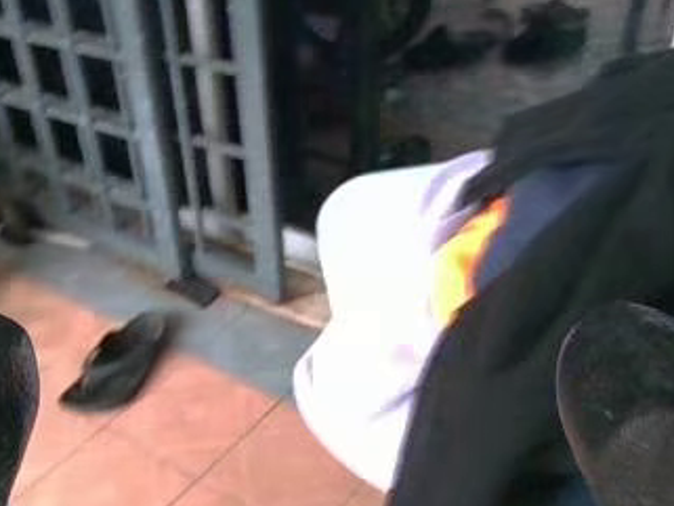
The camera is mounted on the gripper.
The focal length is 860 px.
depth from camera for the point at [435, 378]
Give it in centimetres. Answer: 30.1 cm
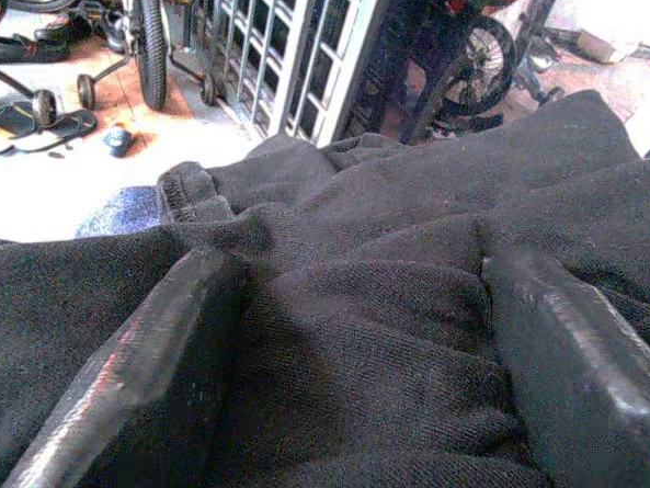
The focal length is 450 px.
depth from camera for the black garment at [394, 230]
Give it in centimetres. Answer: 11.8 cm
